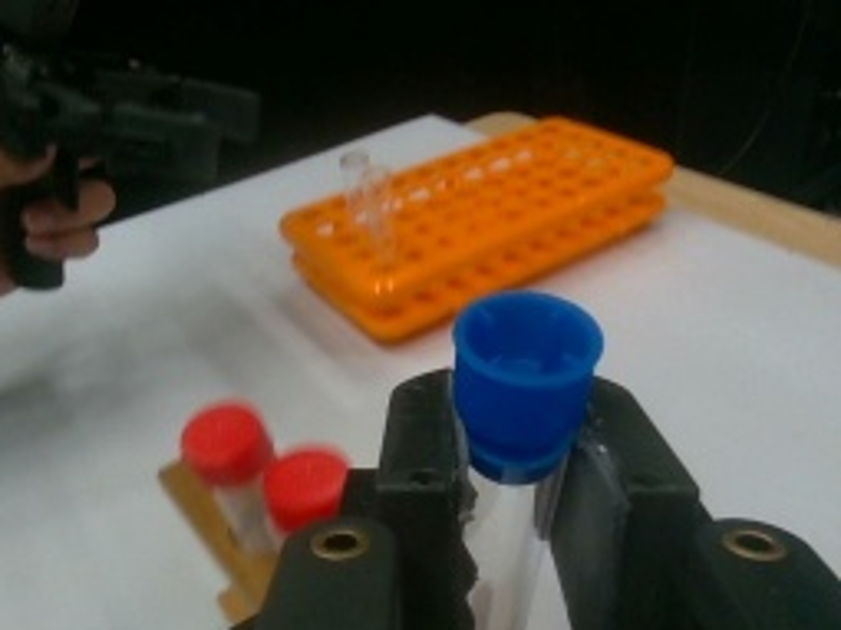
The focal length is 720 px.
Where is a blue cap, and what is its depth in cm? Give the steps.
Location: (529, 341)
Endpoints: (527, 291), (527, 479)
Size in pixels = 479 - 291 = 188 px
Real size ≈ 2.2 cm
Depth = focal length · real size / size in pixels = 720 · 2.2 / 188 = 8.4 cm
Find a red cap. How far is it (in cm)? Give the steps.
Location: (229, 453)
Endpoints: (183, 443), (272, 443)
Size in pixels = 272 - 183 = 89 px
Real size ≈ 2.1 cm
Depth = focal length · real size / size in pixels = 720 · 2.1 / 89 = 17.0 cm
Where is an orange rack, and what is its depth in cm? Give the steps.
Location: (496, 212)
Endpoints: (315, 286), (672, 158)
Size in pixels = √((672 - 315)² + (286 - 158)²) = 379 px
Real size ≈ 25.1 cm
Depth = focal length · real size / size in pixels = 720 · 25.1 / 379 = 47.7 cm
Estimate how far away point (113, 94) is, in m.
0.337
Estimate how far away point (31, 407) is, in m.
0.411
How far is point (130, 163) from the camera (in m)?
0.305
